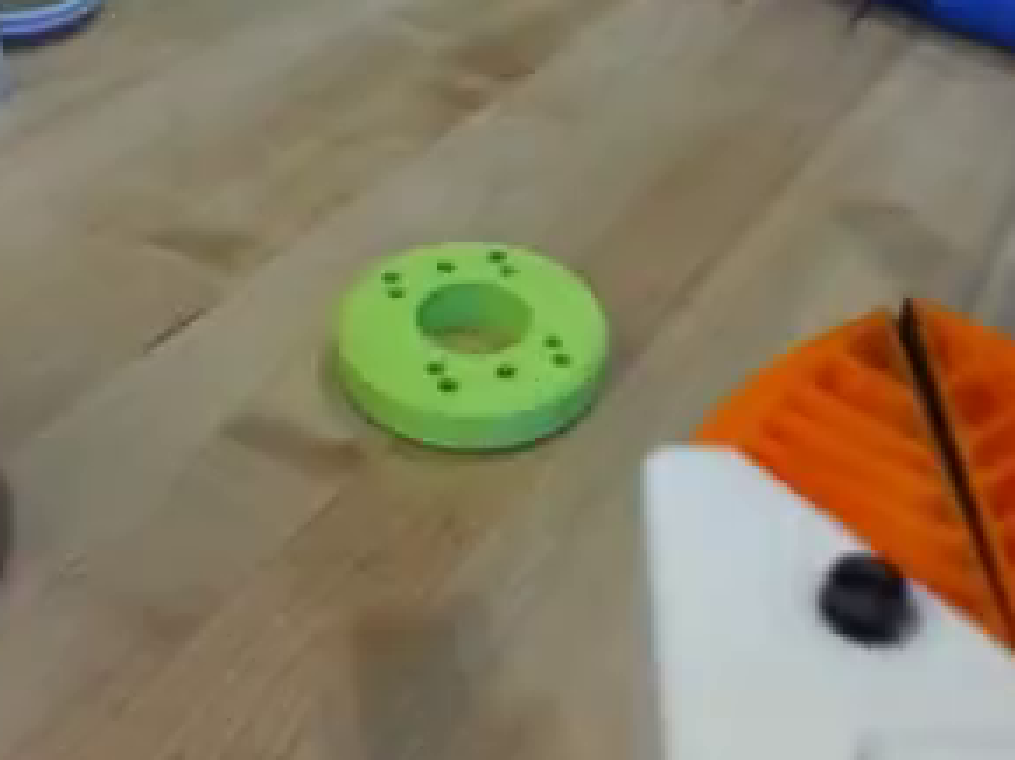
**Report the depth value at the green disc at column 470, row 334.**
43 cm from the camera.

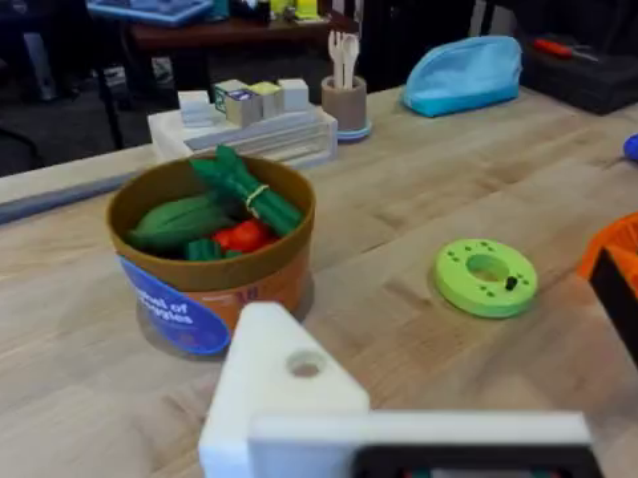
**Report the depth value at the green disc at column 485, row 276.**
44 cm from the camera.

